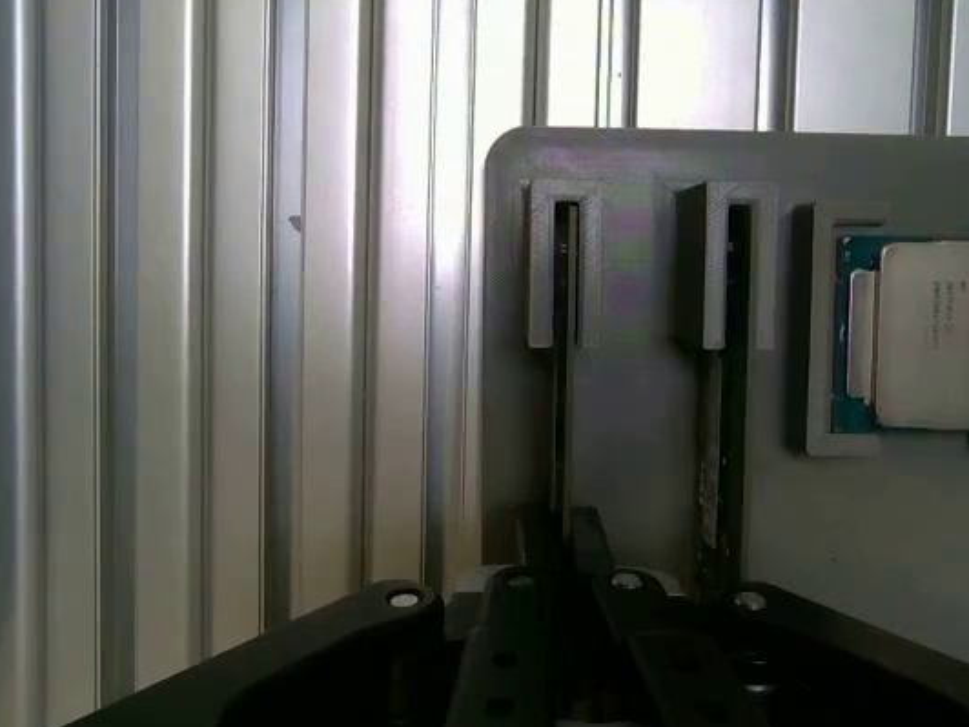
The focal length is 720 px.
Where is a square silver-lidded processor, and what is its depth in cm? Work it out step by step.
Pixel: (955, 299)
Endpoints: (955, 429), (960, 242)
Apparent size = √((960 − 955)² + (429 − 242)²) = 187 px
True size ≈ 4.2 cm
Depth = focal length × true size ÷ apparent size = 720 × 4.2 ÷ 187 = 16.2 cm
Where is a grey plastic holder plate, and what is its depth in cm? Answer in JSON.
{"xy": [935, 538], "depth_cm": 17.4}
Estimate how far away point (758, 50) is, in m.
0.177
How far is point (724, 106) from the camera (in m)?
0.176
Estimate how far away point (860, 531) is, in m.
0.173
